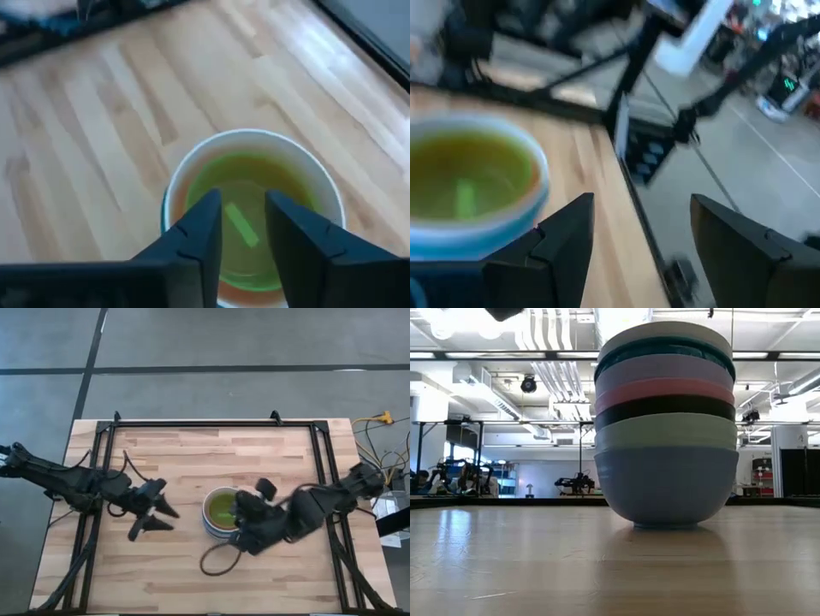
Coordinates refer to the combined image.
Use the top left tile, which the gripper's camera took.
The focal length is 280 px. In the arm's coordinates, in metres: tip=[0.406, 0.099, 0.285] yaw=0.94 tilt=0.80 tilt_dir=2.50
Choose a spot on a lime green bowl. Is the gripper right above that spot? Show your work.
Lime green bowl: at (245, 217)
Going straight down, the gripper lands at: (232, 250)
Gap right in the image ≈ 0.013 m
Gap up in the image ≈ 0.031 m
Image right, in the arm's axes = (cos(yaw), sin(yaw)) = (cos(0.94), sin(0.94)) = (0.590, 0.808)
Image up, in the arm's axes = (-sin(yaw), cos(yaw)) = (-0.808, 0.590)
Move = gap right × image right + gap up × image up = 0.013 × (0.590, 0.808) + 0.031 × (-0.808, 0.590) = (-0.017, 0.029) m
Target = tip + move = (0.406, 0.099) + (-0.017, 0.029) = (0.389, 0.128) m
Distance to move = √((-0.017)² + 0.029²) = 0.034 m
Lined up (within 0.02 m)? 0.034 ≥ 0.02, so no
